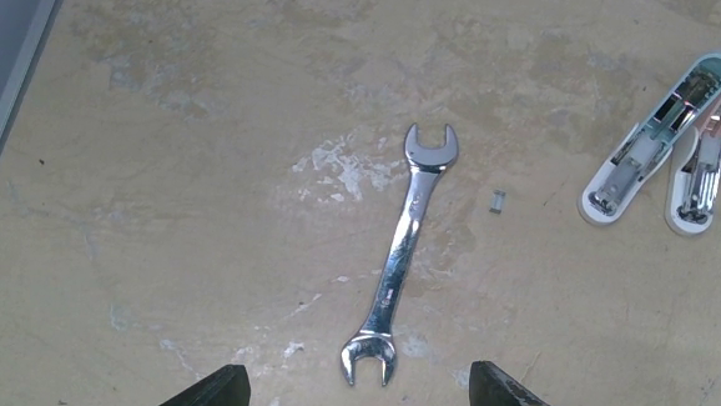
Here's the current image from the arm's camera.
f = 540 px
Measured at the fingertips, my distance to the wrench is 174 millimeters.
